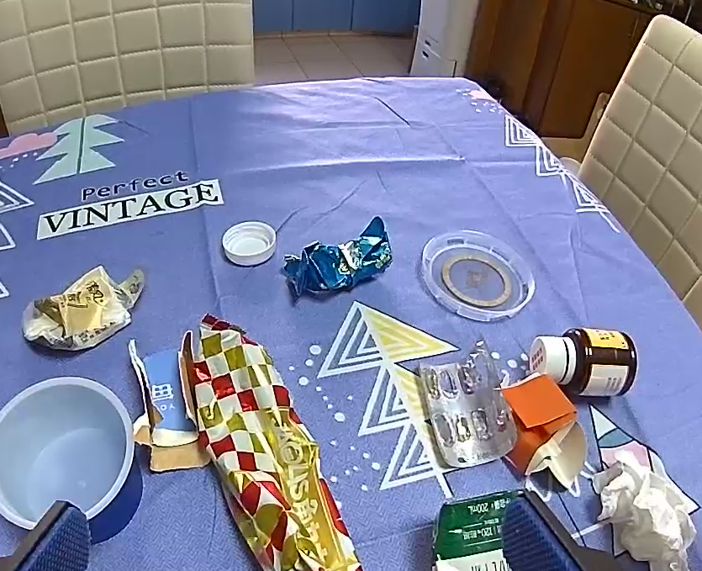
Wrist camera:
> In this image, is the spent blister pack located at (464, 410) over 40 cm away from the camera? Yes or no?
No
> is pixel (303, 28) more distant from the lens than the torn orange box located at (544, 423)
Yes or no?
Yes
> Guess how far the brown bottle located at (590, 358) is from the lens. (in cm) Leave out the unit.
30.4
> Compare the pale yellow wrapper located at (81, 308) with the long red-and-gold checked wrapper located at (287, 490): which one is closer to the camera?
long red-and-gold checked wrapper
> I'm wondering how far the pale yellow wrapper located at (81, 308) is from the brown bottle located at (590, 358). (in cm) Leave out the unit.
33.6
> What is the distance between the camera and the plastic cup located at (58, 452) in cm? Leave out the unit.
25.5
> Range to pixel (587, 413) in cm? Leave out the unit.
32.4
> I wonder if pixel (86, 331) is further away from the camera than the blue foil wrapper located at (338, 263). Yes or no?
No
